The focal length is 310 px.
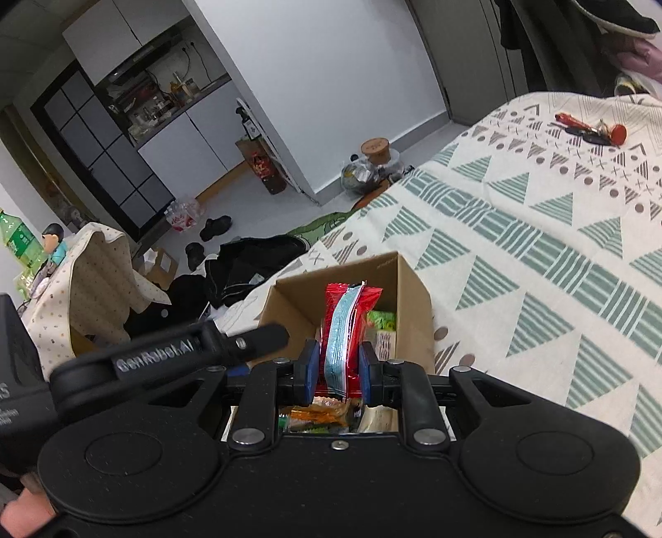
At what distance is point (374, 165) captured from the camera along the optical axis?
1.33m

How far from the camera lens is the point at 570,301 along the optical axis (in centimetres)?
25.3

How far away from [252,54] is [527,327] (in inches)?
51.46

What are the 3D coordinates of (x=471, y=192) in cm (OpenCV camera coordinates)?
(19.9, -12.1, 42.7)

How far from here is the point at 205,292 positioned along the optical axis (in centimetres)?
113.2

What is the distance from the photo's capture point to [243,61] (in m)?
0.99

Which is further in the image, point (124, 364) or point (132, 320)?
point (132, 320)

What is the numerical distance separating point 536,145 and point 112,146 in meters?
3.11

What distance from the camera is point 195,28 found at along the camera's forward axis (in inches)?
73.82

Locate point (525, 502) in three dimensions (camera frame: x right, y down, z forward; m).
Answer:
(0.031, 0.038, 0.033)

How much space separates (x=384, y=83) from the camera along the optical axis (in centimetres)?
129.0

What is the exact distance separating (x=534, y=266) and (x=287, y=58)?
125.0 centimetres

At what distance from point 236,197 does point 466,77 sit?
64.89 inches

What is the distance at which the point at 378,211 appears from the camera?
489mm

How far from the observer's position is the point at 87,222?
6.963 feet

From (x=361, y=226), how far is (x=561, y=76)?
2.077 ft

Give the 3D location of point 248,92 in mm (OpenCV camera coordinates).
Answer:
(-390, -771, 1126)

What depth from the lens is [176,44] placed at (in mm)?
1887

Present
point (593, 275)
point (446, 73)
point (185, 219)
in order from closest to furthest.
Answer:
point (593, 275) → point (446, 73) → point (185, 219)

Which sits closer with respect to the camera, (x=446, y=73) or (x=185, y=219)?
(x=446, y=73)

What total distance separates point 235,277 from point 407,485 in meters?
1.03

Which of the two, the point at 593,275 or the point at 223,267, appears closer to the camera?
the point at 593,275

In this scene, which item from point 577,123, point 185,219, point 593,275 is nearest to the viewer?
point 593,275
